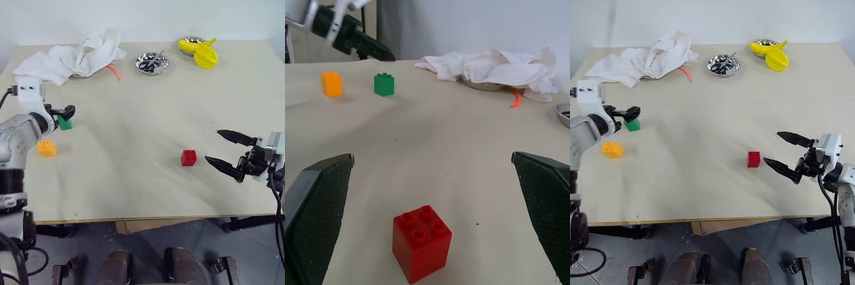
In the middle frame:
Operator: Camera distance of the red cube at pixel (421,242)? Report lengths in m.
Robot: 0.153 m
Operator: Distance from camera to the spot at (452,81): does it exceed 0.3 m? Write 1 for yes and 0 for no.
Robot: 1
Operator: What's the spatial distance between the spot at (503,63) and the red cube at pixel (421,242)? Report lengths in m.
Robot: 0.590 m
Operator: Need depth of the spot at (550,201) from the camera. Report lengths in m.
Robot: 0.076 m
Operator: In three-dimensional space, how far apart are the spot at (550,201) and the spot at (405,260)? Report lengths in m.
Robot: 0.122 m
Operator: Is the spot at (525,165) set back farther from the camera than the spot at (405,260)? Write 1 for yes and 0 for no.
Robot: 0
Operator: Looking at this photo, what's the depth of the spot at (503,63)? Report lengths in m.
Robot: 0.629 m
